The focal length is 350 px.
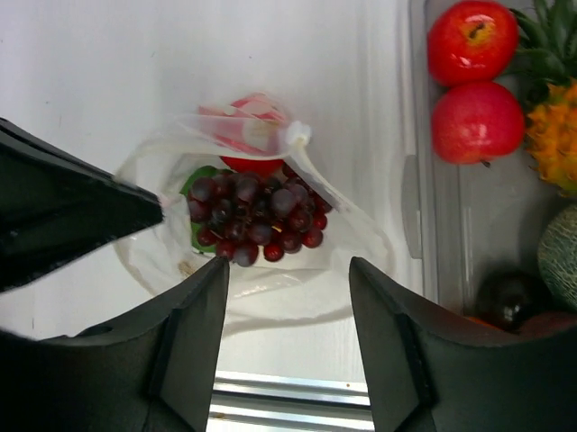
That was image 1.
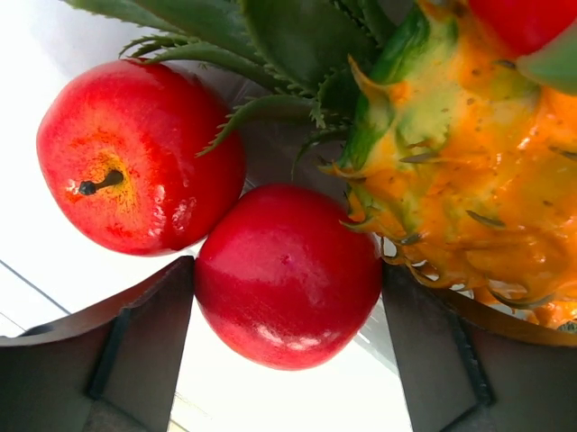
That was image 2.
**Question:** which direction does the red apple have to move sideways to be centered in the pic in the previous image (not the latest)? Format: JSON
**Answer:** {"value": "left"}

